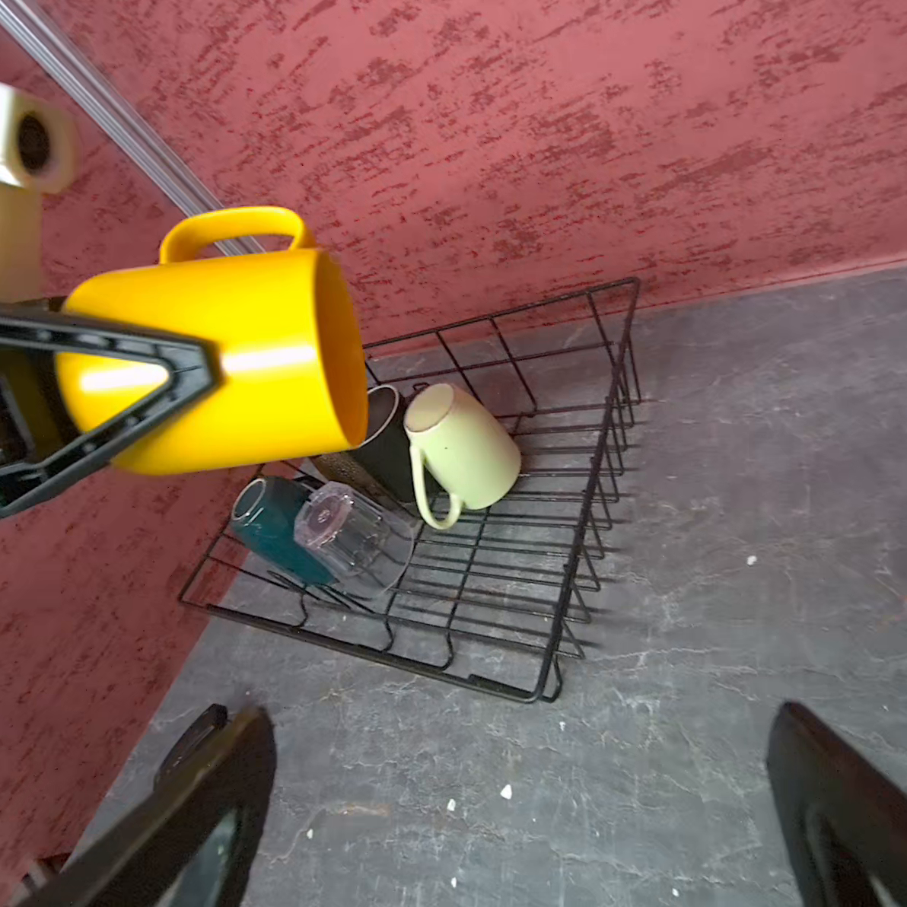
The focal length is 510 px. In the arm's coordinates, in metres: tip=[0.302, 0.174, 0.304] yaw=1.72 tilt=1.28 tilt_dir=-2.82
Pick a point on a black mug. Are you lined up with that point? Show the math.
Black mug: pixel (384, 451)
Spot straight below the gripper: (787, 899)
Error right in the picture ≈ -0.250 m
Error up in the picture ≈ 0.322 m
Picture right, in the arm's axes = (cos(yaw), sin(yaw)) = (cos(1.72), sin(1.72)) = (-0.149, 0.989)
Picture up, in the arm's axes = (-sin(yaw), cos(yaw)) = (-0.989, -0.149)
Move = error right * picture right + error up * picture up = -0.250 * (-0.149, 0.989) + 0.322 * (-0.989, -0.149) = (-0.281, -0.295) m
Target = tip + move = (0.302, 0.174) + (-0.281, -0.295) = (0.021, -0.121) m
Length of the move = sqrt((-0.281)^2 + (-0.295)^2) = 0.407 m
Lined up (within 0.02 m)? 0.407 >= 0.02, so no
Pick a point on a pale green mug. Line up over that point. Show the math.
Pale green mug: pixel (465, 451)
Spot straight below the gripper: (787, 899)
Error right in the picture ≈ -0.162 m
Error up in the picture ≈ 0.294 m
Picture right, in the arm's axes = (cos(yaw), sin(yaw)) = (cos(1.72), sin(1.72)) = (-0.149, 0.989)
Picture up, in the arm's axes = (-sin(yaw), cos(yaw)) = (-0.989, -0.149)
Move = error right * picture right + error up * picture up = -0.162 * (-0.149, 0.989) + 0.294 * (-0.989, -0.149) = (-0.267, -0.204) m
Target = tip + move = (0.302, 0.174) + (-0.267, -0.204) = (0.035, -0.030) m
Length of the move = sqrt((-0.267)^2 + (-0.204)^2) = 0.336 m
Lined up already (within 0.02 m)? 0.336 >= 0.02, so no
